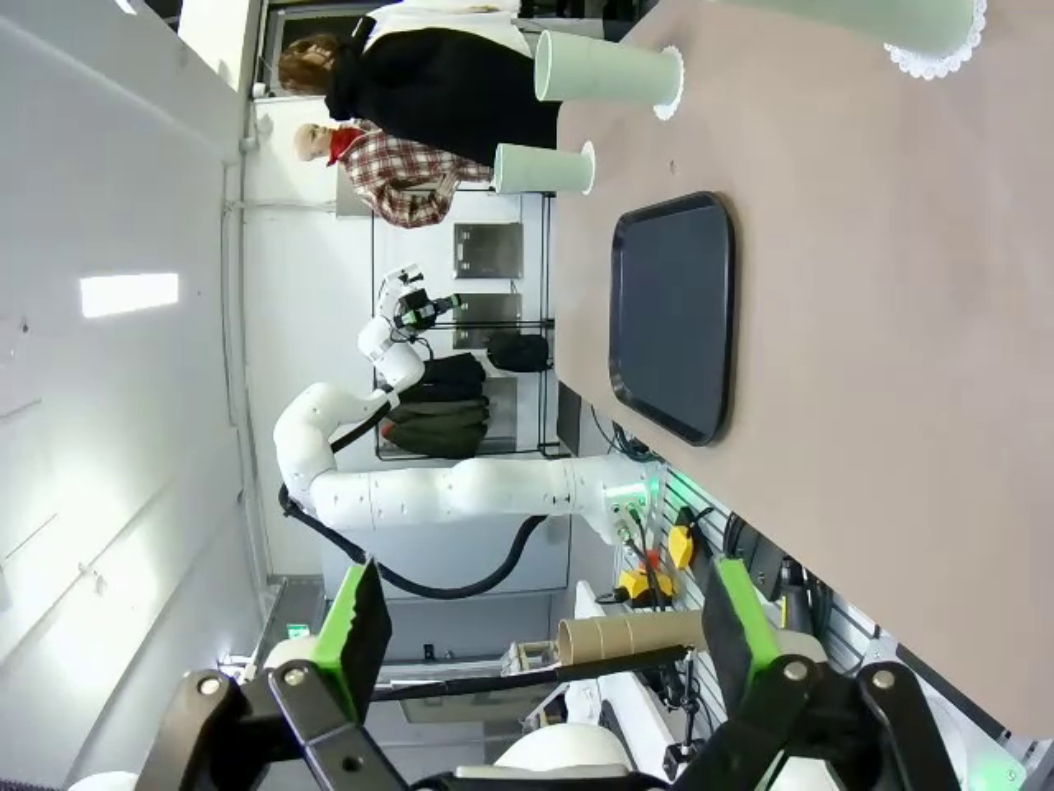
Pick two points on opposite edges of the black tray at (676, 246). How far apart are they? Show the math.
Physical span ≈ 26.7 cm
Edge pixels: (668, 430), (676, 199)
Span in the image = √((676 − 668)² + (430 − 199)²) = 231 px
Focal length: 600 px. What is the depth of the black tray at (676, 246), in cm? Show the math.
Distance = focal length × physical span / span in the image = 600 × 26.7 / 231 = 69.4 cm
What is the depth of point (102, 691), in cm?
200.2
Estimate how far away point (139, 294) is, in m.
2.576
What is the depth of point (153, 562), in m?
2.686
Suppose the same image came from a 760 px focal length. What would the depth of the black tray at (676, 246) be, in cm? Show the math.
Distance = focal length × physical span / span in the image = 760 × 26.7 / 231 = 87.8 cm
